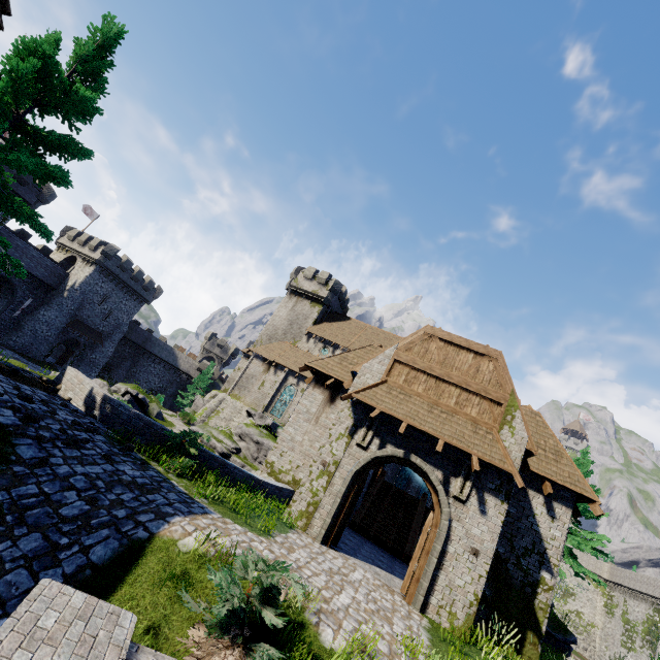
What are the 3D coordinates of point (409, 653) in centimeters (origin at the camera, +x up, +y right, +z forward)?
(-637, 158, 650)

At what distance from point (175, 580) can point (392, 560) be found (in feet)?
44.9

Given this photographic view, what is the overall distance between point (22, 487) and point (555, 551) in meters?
16.0

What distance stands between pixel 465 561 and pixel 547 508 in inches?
199

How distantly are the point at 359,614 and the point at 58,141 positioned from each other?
14.0m

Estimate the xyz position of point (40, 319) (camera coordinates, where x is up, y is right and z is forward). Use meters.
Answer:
(1.35, -36.13, 41.22)

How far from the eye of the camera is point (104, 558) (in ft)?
17.1

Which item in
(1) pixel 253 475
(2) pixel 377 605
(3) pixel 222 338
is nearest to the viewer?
(2) pixel 377 605

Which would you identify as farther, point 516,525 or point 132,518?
point 516,525

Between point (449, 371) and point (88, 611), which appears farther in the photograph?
point (449, 371)

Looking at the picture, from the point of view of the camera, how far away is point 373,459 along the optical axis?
11.8 metres

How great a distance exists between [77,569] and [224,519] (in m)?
3.43

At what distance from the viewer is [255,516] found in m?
9.76

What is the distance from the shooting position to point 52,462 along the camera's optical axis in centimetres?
648

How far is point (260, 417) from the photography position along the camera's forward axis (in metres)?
29.8

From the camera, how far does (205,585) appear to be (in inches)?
217

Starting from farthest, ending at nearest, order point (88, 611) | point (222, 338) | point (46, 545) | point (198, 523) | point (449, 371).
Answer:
1. point (222, 338)
2. point (449, 371)
3. point (198, 523)
4. point (46, 545)
5. point (88, 611)

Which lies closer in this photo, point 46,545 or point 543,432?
point 46,545

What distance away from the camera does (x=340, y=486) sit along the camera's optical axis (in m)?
11.7

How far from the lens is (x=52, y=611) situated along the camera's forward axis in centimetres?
294

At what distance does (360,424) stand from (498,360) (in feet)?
19.3

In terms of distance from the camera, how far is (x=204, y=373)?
5431 centimetres

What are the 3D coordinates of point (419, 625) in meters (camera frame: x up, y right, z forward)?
(-7.66, 2.31, 8.55)
